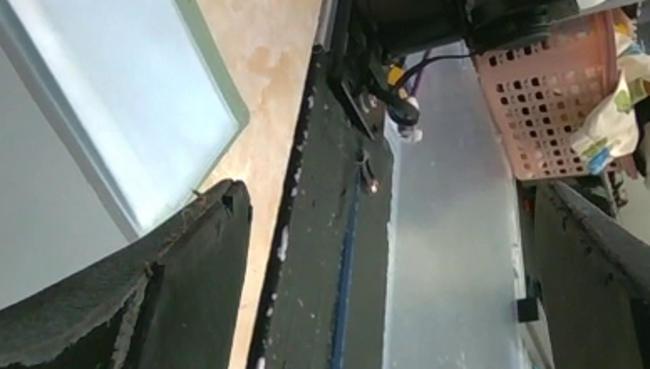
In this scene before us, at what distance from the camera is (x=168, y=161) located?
0.249 m

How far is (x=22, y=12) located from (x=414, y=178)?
0.404 meters

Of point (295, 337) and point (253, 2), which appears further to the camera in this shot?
point (253, 2)

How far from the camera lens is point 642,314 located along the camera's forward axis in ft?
0.278

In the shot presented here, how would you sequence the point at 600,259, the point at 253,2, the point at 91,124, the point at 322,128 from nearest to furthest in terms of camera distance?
the point at 600,259 → the point at 91,124 → the point at 253,2 → the point at 322,128

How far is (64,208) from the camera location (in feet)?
0.678

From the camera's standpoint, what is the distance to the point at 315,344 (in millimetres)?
359

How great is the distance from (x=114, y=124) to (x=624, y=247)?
0.167m

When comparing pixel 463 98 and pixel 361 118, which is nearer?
pixel 361 118

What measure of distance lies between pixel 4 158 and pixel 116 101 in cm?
4.8

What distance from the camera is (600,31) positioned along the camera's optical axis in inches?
32.79

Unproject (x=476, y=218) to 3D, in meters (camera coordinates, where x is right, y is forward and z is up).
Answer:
(0.159, 0.752, -0.035)

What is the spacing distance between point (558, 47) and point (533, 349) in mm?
372

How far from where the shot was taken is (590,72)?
865mm

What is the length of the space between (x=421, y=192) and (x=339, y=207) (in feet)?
0.578

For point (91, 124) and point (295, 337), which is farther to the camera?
point (295, 337)

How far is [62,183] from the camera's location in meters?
0.206

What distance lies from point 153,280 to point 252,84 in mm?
258

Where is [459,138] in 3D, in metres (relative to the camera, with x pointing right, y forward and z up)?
(0.144, 0.758, 0.049)

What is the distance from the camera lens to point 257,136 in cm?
34.3

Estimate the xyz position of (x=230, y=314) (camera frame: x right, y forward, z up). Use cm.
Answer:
(-1.7, 13.7, -2.3)

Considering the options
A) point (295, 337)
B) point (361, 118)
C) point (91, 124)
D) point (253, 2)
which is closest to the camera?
point (91, 124)

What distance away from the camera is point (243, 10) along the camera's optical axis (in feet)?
1.153
